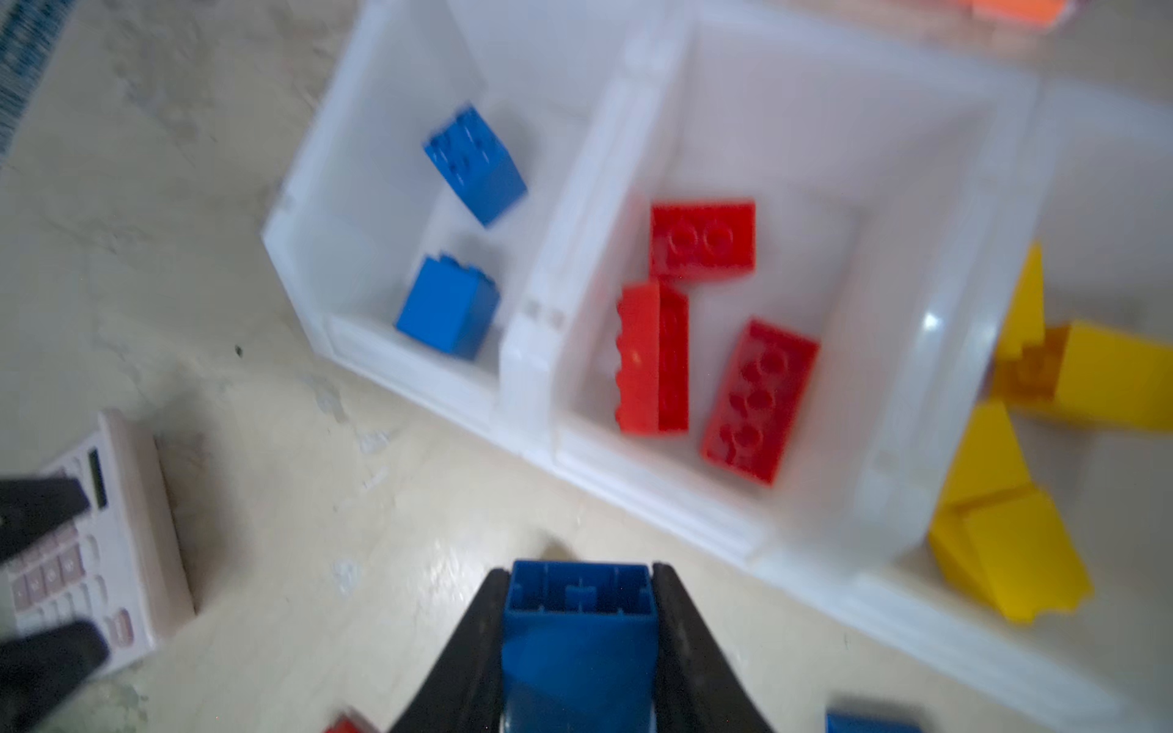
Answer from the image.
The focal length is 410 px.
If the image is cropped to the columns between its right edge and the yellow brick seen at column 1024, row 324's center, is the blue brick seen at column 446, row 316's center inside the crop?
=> no
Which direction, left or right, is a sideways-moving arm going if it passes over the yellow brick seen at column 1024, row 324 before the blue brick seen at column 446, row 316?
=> left
